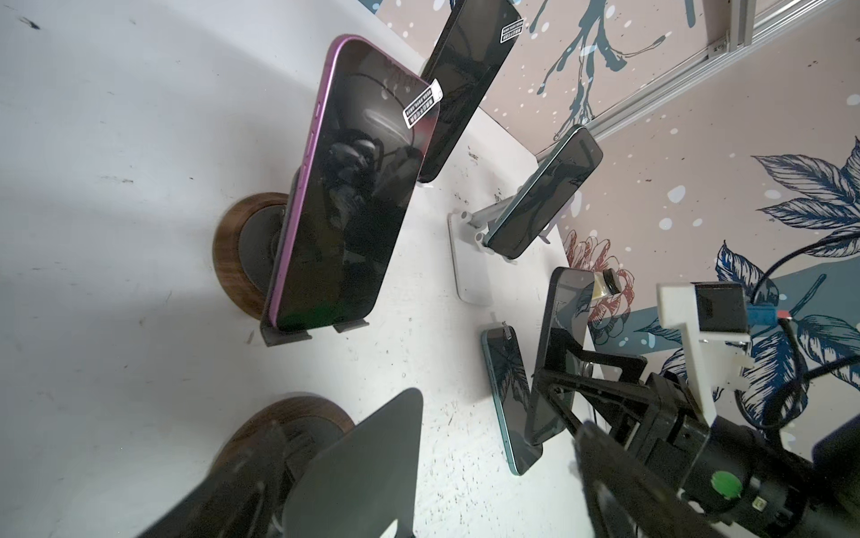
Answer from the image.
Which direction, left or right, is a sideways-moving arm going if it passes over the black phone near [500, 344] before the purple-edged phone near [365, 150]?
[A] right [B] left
[B]

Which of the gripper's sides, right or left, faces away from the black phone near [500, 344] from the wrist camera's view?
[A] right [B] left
[B]

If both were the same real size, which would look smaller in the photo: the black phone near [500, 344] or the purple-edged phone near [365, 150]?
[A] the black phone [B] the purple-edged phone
[A]

